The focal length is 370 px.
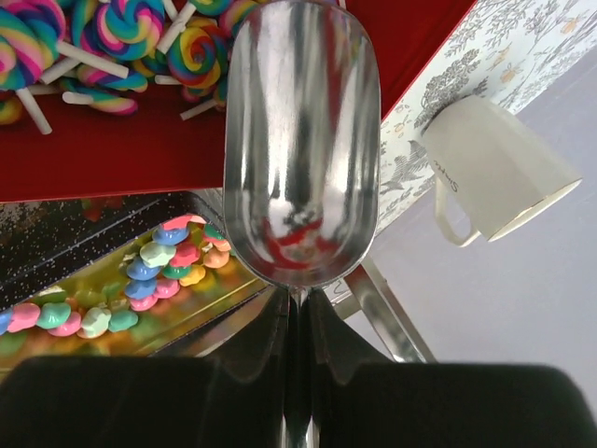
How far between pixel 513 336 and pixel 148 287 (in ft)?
1.45

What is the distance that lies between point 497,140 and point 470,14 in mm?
100

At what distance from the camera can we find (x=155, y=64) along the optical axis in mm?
143

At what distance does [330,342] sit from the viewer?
0.07 m

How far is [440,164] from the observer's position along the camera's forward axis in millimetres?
324

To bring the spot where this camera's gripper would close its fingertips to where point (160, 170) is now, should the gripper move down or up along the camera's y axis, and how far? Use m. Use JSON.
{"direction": "up", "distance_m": 0.042}

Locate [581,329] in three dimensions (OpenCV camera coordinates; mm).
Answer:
(325, 117, 416)

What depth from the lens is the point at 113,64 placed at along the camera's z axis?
0.12 m

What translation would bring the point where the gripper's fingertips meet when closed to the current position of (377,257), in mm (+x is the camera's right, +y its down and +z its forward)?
(128, 28, 445)

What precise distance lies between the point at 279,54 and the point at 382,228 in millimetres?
452

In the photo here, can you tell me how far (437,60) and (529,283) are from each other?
0.33 m

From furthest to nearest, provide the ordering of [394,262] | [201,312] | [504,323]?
[394,262]
[504,323]
[201,312]

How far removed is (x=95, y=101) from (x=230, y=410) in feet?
0.43

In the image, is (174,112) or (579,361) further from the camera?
(579,361)

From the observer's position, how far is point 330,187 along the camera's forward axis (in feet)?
0.41

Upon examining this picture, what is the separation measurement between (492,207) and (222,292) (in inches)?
9.35

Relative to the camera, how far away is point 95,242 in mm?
156

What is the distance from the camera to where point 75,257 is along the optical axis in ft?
0.51

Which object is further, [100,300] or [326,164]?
[100,300]

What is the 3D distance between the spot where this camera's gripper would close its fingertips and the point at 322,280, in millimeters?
28

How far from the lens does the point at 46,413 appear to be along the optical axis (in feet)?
0.10

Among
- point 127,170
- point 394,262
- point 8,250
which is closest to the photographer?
point 127,170

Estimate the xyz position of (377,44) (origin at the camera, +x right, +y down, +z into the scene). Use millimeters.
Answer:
(33, -78, 155)

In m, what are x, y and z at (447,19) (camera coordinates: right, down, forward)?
(0.058, -0.082, 0.142)

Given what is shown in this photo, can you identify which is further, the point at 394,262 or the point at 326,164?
the point at 394,262

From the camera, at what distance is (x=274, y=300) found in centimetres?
10.5

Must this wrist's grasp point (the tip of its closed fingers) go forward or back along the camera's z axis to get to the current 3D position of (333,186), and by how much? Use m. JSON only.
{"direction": "back", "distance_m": 0.025}
